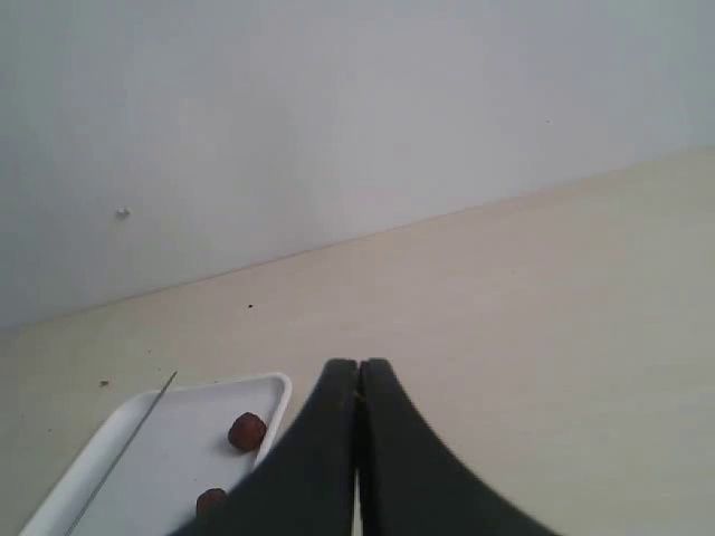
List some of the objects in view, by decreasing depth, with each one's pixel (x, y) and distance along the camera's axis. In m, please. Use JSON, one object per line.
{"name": "white tray", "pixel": [182, 450], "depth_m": 0.452}
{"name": "dark red ball", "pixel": [247, 433], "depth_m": 0.416}

